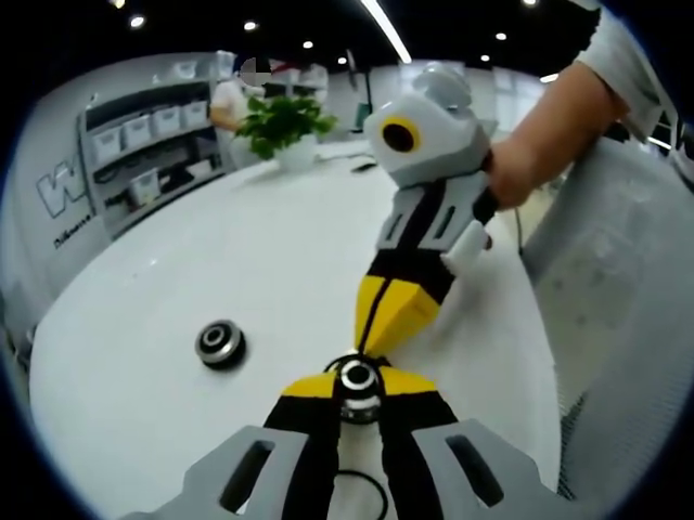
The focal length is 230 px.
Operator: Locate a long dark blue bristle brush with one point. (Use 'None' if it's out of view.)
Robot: None
Operator: Depth order question: does the spot at pixel (192, 246) come after the spot at pixel (539, 323) going away from the camera?
Robot: yes
